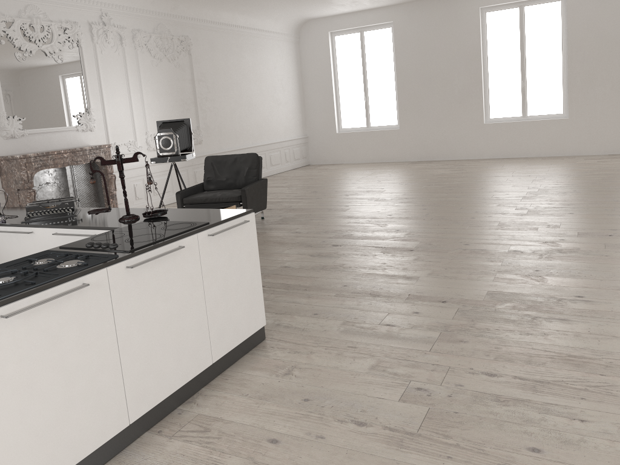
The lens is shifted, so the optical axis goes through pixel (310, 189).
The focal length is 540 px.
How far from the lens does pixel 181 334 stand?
2.83 m

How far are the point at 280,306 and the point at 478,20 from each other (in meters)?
10.2

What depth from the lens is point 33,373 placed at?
208 cm

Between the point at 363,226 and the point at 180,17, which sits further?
the point at 180,17

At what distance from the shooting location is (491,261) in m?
4.81

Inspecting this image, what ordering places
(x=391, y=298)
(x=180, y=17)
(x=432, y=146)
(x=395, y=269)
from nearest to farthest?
(x=391, y=298), (x=395, y=269), (x=180, y=17), (x=432, y=146)

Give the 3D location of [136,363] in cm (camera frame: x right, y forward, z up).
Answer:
(-83, 255, -83)

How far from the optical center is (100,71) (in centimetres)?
851

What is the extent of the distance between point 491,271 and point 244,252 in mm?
2310

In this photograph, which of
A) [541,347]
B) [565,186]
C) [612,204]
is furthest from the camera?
[565,186]

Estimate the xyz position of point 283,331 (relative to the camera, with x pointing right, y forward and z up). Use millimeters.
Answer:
(-181, 3680, -975)

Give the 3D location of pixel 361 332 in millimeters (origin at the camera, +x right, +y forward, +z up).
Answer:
(343, 3548, -948)

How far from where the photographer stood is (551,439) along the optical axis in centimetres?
230

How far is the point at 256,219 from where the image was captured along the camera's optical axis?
7.71m

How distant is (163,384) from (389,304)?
1866mm

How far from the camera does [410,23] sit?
507 inches

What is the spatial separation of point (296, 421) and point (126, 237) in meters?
1.30

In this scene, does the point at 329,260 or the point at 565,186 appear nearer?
the point at 329,260

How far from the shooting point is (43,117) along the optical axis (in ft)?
25.0

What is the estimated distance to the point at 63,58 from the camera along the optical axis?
7.92 meters

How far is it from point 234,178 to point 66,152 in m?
2.35

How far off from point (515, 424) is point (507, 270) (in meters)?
2.28
